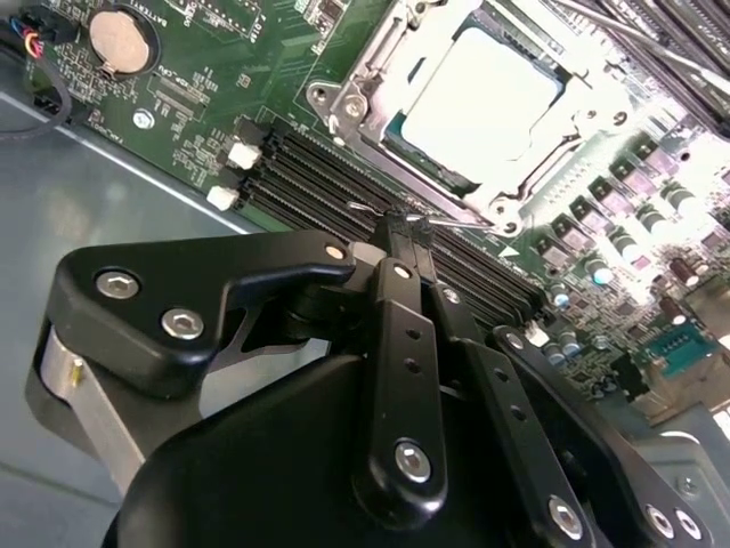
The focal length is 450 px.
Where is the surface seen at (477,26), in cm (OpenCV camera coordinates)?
(3.7, -7.8, 14.4)

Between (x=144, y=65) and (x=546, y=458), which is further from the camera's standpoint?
(x=144, y=65)

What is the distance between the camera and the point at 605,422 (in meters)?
0.100

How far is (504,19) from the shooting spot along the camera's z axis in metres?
0.143

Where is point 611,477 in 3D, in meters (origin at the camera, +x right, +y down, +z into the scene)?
(0.047, 0.039, 0.084)

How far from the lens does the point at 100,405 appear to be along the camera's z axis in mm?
67

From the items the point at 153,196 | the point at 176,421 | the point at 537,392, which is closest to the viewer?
the point at 176,421

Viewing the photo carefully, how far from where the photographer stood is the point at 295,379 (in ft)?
0.255

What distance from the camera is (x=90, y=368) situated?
0.069 meters

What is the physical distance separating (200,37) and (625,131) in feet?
0.512

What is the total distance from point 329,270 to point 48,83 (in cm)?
14.2

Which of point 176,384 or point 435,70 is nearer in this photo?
point 176,384

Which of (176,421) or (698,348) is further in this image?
(698,348)

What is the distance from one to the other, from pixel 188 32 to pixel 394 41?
71 mm

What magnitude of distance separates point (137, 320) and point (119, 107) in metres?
0.138

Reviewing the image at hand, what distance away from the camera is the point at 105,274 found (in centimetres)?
7.3

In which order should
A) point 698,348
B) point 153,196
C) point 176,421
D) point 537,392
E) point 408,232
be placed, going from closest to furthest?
point 176,421
point 537,392
point 408,232
point 153,196
point 698,348

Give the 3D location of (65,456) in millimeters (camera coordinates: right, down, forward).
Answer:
(-67, 42, 101)

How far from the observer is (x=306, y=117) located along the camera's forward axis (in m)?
0.170

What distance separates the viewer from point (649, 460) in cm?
18.7

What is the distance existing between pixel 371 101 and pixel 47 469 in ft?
0.458

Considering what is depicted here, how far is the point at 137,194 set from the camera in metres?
0.172
